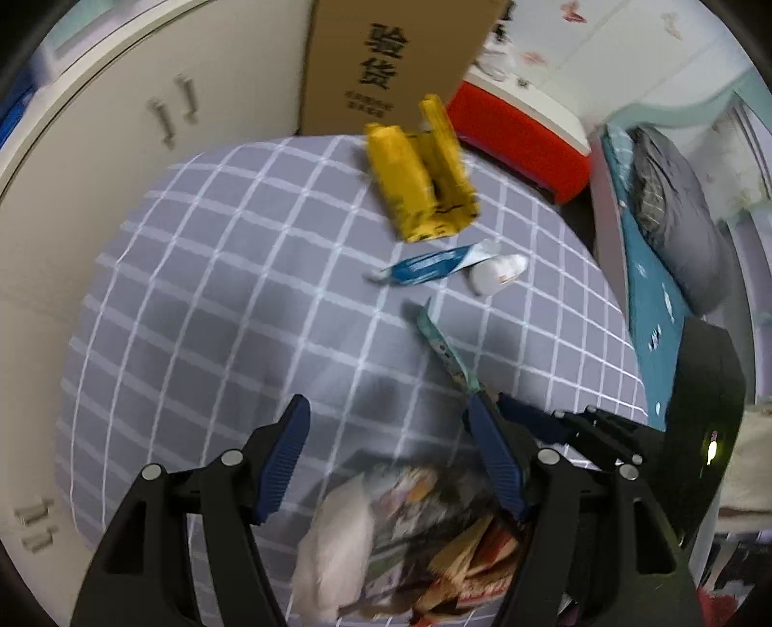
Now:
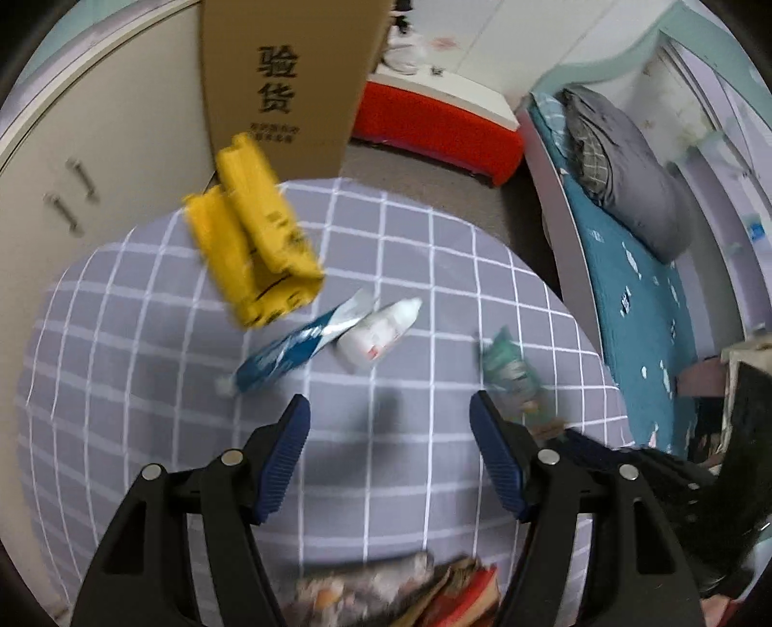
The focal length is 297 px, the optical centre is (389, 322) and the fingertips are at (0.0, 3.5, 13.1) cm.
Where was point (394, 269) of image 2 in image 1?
[508, 232]
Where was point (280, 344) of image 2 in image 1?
[428, 258]
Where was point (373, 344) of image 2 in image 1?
[503, 273]
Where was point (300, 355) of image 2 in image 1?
[444, 269]
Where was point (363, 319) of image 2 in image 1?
[494, 256]
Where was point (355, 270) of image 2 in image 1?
[483, 224]
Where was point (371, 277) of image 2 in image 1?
[493, 232]
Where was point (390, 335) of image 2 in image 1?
[511, 273]
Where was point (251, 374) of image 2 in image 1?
[405, 272]
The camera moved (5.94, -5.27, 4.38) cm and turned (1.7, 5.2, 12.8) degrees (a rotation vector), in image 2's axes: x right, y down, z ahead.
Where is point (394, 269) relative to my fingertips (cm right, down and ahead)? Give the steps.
Same point in image 1: (508, 232)
Lens distortion: too large to triangulate
Depth by eye: about 19.9 cm
Right of the camera = (x - centre x) * depth / focal length = (394 - 389) * 19.9 / 297 = 0.3 cm
Down from the camera = (y - centre y) * depth / focal length = (269 - 322) * 19.9 / 297 = -3.6 cm
From the fingertips = (right, down, depth) - fingertips = (0.3, -3.6, 19.9) - (0.0, 3.5, 13.1) = (0.3, -7.1, 6.8) cm
Between the fingers? no
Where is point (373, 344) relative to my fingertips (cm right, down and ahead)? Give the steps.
Same point in image 1: (503, 273)
Lens distortion: too large to triangulate
Depth by eye: about 15.3 cm
Right of the camera = (x - centre x) * depth / focal length = (373 - 389) * 15.3 / 297 = -0.8 cm
Down from the camera = (y - centre y) * depth / focal length = (344 - 322) * 15.3 / 297 = 1.1 cm
From the fingertips = (right, down, depth) - fingertips = (-0.8, 1.1, 15.3) - (0.0, 3.5, 13.1) = (-0.8, -2.4, 2.2) cm
Between the fingers? no
